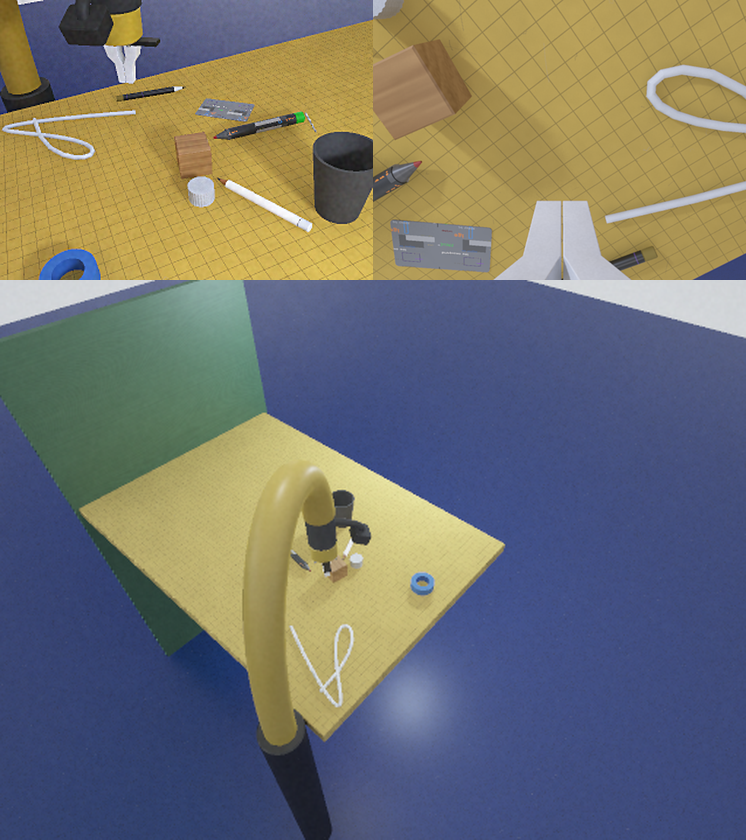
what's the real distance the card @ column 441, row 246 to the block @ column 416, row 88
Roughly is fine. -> 16 centimetres
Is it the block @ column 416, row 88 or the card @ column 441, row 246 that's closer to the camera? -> The block
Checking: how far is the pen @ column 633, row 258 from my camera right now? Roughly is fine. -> 26 centimetres
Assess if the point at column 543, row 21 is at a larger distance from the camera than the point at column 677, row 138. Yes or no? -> No
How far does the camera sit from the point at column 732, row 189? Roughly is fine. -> 23 centimetres
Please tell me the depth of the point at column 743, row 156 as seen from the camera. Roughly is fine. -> 23 centimetres
